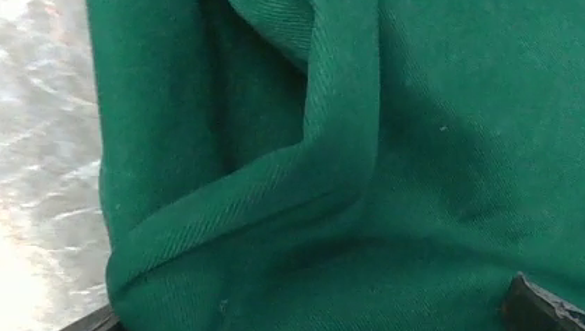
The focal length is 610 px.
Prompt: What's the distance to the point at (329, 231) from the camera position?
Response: about 0.159 metres

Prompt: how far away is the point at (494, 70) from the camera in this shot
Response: about 0.179 metres

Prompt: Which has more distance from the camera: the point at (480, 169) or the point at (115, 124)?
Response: the point at (480, 169)

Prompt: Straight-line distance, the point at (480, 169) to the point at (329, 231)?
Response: about 0.050 metres

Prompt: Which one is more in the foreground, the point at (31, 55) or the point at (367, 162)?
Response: the point at (367, 162)

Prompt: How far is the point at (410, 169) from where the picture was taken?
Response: about 0.173 metres

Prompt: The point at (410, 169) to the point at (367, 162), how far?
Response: about 0.024 metres

